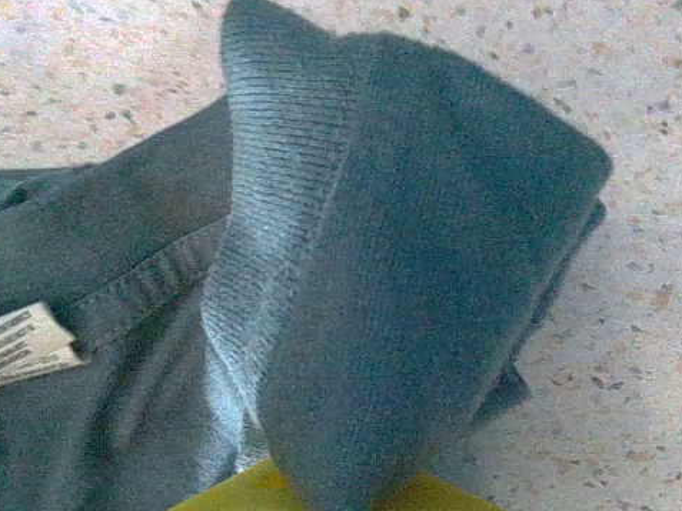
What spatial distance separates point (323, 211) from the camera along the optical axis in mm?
74

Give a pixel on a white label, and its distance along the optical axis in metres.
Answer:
(6, 346), 0.147 metres

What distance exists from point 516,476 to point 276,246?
9.9 cm

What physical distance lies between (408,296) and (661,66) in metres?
0.097

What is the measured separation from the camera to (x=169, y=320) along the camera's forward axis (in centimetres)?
14.8

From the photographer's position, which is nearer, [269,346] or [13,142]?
[269,346]

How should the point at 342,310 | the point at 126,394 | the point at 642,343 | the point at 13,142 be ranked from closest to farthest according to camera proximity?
the point at 342,310 → the point at 642,343 → the point at 126,394 → the point at 13,142

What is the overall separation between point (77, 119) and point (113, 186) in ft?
0.183

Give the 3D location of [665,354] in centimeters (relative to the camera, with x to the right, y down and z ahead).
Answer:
(7.4, 2.3, 12.8)

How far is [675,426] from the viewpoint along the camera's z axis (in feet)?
0.417

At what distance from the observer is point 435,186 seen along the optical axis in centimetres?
7.6

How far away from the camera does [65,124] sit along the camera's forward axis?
0.604 feet

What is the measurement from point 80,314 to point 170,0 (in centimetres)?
9.8

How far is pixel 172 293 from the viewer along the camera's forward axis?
0.146 metres

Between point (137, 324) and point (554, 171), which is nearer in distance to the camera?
point (554, 171)

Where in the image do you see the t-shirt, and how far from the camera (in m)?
(411, 300), 0.073 m

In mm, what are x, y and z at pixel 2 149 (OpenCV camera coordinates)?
(-119, -37, 194)

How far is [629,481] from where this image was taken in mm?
130

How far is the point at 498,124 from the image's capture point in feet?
0.261
